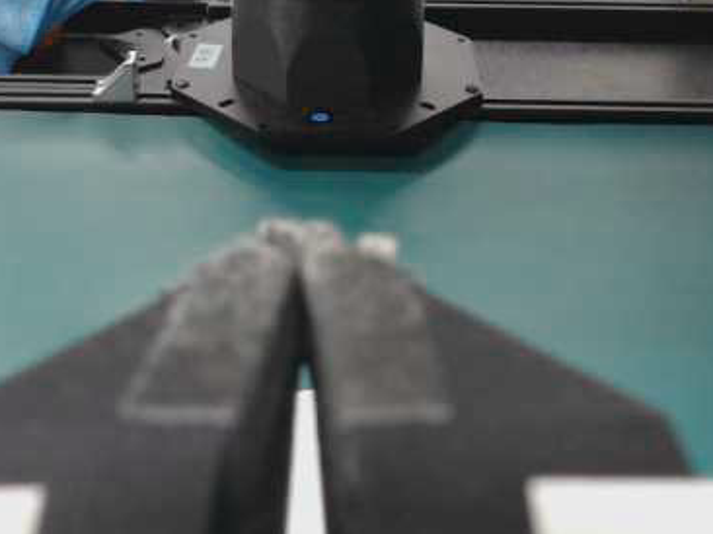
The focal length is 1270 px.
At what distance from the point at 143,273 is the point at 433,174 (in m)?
0.200

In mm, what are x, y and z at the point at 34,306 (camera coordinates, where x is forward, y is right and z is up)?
(647, -165, -21)

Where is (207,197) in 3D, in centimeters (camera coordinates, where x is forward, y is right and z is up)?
(74.6, -8.8, 4.1)

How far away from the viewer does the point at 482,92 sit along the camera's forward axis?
815 mm

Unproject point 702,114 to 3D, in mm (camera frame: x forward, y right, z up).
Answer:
(847, 231, 102)

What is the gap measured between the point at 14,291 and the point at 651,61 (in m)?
0.495

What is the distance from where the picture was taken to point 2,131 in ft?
2.634

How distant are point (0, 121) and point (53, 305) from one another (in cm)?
21.5

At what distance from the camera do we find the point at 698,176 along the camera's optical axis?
0.789 meters

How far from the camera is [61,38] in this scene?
915 millimetres

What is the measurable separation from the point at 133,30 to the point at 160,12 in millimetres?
25

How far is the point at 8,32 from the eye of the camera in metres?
0.856

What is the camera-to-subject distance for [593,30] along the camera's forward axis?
0.943 m

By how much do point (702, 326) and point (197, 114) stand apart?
35.7 cm

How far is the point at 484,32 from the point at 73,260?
0.396 meters

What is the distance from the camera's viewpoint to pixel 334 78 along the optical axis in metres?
0.756

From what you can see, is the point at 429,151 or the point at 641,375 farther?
the point at 429,151

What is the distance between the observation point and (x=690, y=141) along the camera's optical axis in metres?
0.829

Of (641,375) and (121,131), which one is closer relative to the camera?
(641,375)

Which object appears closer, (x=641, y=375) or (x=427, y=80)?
(x=641, y=375)

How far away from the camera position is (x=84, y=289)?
66.2cm
